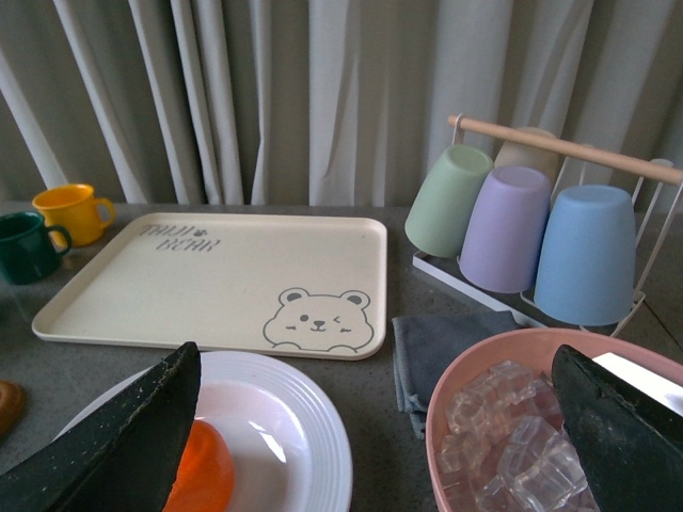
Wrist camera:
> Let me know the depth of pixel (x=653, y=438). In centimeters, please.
7.1 centimeters
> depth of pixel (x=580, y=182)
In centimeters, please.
41.6 centimeters
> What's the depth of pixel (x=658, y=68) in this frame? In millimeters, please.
530 millimeters
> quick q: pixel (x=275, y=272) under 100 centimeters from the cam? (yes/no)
Yes
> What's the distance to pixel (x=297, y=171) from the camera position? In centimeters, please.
66.9 centimeters
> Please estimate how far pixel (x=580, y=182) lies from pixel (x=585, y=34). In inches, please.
9.2 inches
